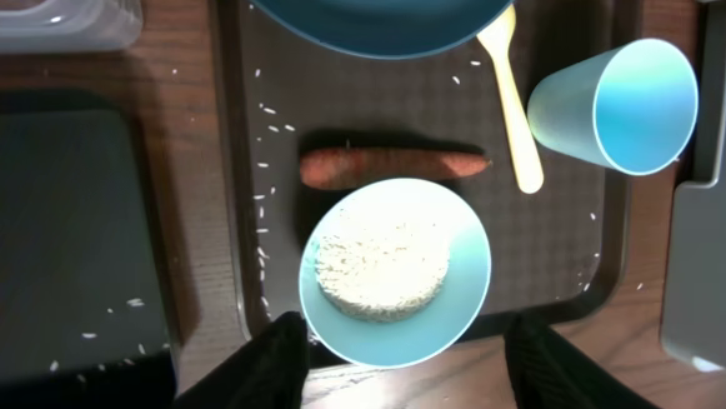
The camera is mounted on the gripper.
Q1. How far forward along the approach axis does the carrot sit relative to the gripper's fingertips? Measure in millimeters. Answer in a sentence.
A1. Along the tool axis, the carrot sits beyond the tool tip by 169 mm.

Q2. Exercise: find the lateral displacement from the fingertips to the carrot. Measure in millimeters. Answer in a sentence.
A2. To line the gripper up with the carrot, it needs to move 8 mm left.

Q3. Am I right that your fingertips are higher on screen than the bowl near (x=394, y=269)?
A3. No.

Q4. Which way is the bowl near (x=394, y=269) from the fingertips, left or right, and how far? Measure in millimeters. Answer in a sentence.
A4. Compared with the fingertips, the bowl sits off to the side by 6 mm left.

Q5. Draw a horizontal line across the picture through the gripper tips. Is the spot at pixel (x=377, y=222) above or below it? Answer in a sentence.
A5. The spot at pixel (x=377, y=222) appears above the gripper tips in the picture.

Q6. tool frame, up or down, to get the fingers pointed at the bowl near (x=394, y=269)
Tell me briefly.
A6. Shift down.

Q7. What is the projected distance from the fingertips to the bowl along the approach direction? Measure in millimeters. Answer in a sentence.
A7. For the fingertips to be even with the bowl, the arm must advance 158 mm.

